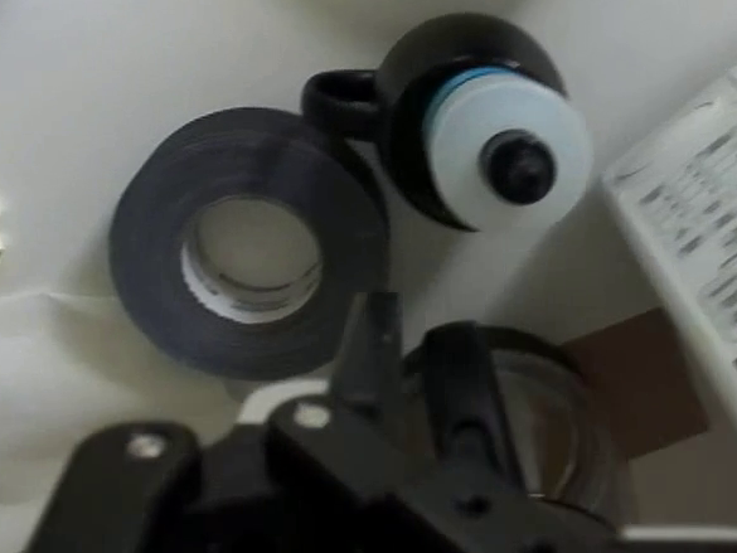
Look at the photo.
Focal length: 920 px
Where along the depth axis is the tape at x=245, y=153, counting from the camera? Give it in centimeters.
49.9cm, roughly.
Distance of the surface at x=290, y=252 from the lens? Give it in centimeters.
It's 57.3cm away.
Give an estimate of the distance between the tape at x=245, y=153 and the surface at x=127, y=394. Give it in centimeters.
roughly 20.4cm
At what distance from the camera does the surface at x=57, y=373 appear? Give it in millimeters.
Maybe 608mm.
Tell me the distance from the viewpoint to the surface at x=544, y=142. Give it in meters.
Roughly 0.339m from the viewpoint.
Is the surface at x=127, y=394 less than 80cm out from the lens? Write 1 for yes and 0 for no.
1
